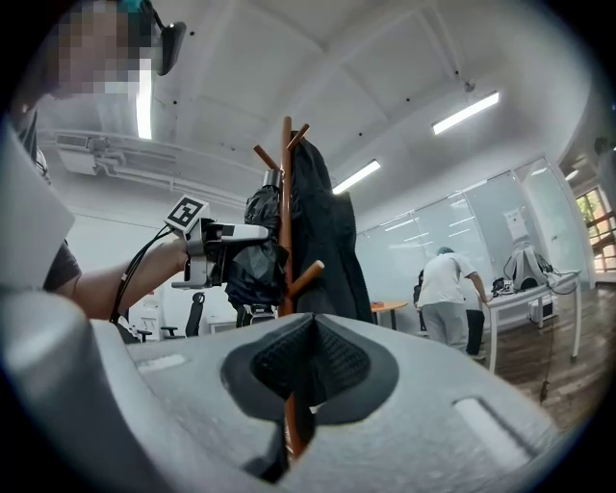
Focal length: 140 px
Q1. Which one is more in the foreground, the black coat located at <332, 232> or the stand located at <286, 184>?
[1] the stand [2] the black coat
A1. 2

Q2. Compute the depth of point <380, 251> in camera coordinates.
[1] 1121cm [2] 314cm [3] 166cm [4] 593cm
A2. 2

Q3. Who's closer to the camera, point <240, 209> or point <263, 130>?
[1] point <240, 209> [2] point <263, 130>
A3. 2

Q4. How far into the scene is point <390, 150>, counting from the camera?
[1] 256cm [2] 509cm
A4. 1

